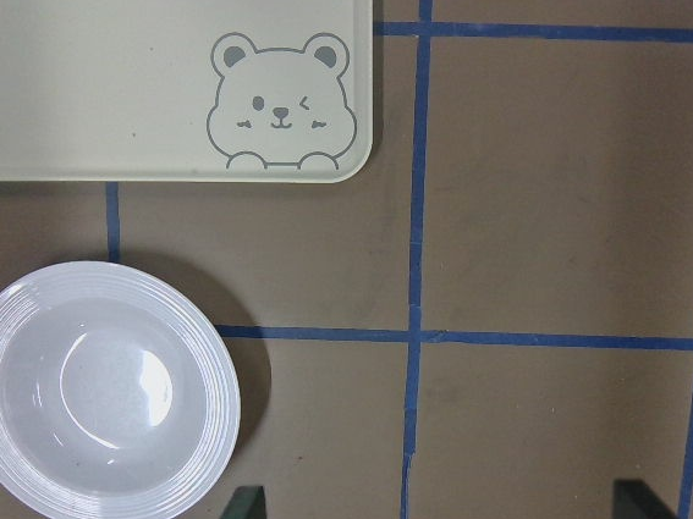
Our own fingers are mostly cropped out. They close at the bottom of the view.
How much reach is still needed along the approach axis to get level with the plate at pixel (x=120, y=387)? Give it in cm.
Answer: 31.1 centimeters
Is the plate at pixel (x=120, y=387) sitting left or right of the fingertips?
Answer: Left
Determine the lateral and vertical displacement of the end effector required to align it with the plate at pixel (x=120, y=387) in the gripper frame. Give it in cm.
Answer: 24.3 centimeters left; 5.2 centimeters down
